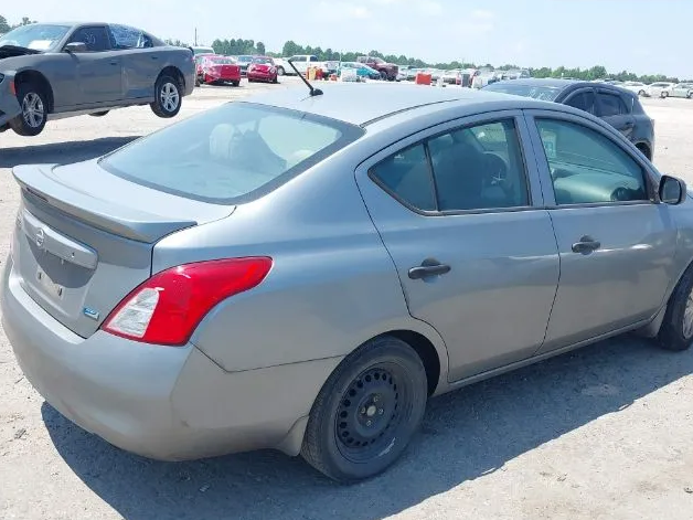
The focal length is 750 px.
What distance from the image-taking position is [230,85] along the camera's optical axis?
112ft

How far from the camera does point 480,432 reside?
3882 millimetres

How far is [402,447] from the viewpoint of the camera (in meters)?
3.50

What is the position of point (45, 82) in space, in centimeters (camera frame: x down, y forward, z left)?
(-263, 1121, 445)

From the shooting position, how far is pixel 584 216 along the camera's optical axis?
4089 mm

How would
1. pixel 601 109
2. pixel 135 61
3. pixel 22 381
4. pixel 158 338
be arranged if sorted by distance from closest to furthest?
1. pixel 158 338
2. pixel 22 381
3. pixel 601 109
4. pixel 135 61

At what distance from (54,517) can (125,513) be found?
274 millimetres

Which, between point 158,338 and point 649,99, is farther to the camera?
point 649,99

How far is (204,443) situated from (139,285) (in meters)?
0.66

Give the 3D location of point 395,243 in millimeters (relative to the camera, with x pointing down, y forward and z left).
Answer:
(-70, 3233, -210)

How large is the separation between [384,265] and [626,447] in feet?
5.55

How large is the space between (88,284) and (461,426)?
2065 millimetres

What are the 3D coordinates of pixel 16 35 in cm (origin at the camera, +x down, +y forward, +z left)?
(-352, 1193, 520)

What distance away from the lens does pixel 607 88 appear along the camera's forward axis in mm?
11099

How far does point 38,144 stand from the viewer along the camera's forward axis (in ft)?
41.6

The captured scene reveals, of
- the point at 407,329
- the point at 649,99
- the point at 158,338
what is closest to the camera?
the point at 158,338

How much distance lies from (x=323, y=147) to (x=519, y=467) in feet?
5.78

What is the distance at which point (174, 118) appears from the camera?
1734 centimetres

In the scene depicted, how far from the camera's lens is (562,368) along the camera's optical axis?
4.75 metres

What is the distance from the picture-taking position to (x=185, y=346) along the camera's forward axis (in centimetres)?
268

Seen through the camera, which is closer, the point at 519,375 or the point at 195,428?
the point at 195,428

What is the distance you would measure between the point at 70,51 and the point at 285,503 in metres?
10.3
